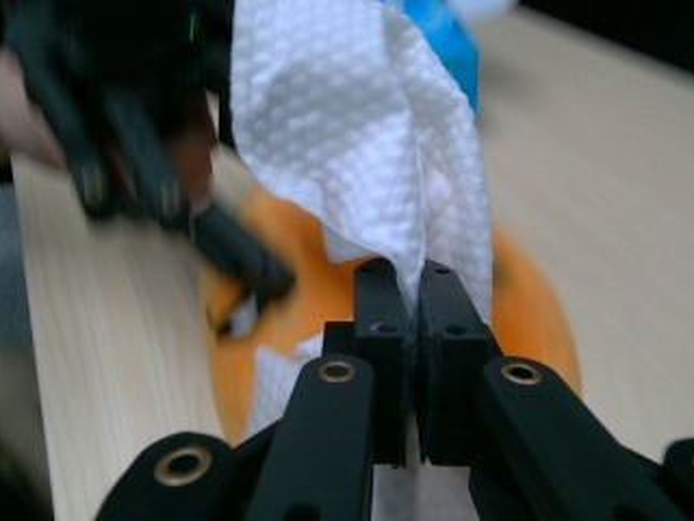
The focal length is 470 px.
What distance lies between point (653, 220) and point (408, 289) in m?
0.30

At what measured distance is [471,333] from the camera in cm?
7.2

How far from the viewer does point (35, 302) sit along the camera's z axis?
26.4cm

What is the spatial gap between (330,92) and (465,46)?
30.1cm

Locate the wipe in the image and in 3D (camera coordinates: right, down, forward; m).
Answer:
(371,140), at (0.005, -0.025, 0.098)

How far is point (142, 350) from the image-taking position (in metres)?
0.24

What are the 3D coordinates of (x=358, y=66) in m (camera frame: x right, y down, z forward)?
(0.002, -0.039, 0.095)

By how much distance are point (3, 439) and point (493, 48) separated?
1.836ft

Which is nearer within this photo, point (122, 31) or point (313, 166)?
point (313, 166)

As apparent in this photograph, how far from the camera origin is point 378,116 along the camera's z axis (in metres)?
0.10

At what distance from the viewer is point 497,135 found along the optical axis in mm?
391

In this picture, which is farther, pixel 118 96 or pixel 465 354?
pixel 118 96

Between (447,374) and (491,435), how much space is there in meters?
0.01

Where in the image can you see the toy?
(532, 315)

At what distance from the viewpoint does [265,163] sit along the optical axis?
0.10 metres

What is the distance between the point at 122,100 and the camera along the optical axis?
16.2cm

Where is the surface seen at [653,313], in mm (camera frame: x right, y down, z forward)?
(170, 30, 258)

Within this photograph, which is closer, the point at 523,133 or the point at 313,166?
the point at 313,166

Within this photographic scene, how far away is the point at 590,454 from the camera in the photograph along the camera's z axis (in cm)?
5.1
